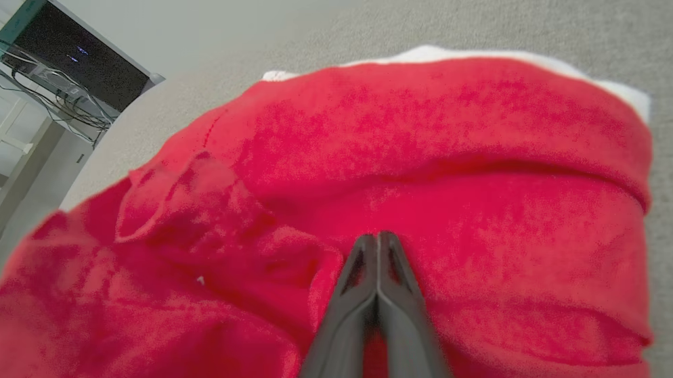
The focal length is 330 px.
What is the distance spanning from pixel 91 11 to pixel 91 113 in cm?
73.1

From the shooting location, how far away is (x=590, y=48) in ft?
0.408

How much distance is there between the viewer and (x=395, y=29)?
0.692 ft

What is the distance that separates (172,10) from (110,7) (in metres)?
0.157

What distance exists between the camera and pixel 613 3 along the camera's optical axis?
0.131m

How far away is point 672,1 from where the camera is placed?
11.6 cm

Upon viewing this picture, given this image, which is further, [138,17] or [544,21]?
[138,17]

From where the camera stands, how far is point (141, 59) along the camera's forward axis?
88.5 centimetres

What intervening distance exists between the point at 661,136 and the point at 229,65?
0.336 meters

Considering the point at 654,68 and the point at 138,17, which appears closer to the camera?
the point at 654,68

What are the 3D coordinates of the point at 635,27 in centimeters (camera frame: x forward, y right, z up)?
(11.9, 11.6, 6.4)

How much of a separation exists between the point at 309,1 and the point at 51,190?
1794 mm

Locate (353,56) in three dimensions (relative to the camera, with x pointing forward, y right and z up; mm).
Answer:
(219, 11, 85)

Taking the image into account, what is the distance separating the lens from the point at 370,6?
0.817 ft

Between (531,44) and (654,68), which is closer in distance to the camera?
(654,68)

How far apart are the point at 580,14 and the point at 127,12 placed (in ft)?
2.972

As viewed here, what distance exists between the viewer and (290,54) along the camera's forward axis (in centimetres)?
27.5

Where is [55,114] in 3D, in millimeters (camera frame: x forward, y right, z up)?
(1372, -1074, 283)

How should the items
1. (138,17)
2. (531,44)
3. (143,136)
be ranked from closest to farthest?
(531,44)
(143,136)
(138,17)

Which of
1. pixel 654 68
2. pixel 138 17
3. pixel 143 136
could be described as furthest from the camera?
pixel 138 17

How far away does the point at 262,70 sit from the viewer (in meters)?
0.285

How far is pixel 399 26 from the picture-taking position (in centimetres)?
21.0

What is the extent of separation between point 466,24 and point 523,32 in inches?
1.38
